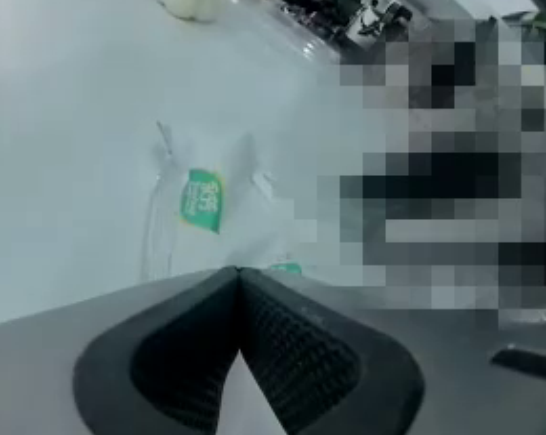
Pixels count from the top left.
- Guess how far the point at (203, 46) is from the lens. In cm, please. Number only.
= 28.4
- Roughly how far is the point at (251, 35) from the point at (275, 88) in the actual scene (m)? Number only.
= 0.184
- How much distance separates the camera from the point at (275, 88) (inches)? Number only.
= 13.2
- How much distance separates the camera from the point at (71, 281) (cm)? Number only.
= 9.9
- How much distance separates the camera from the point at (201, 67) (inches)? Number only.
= 9.9
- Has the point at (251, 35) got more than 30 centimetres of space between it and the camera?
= yep
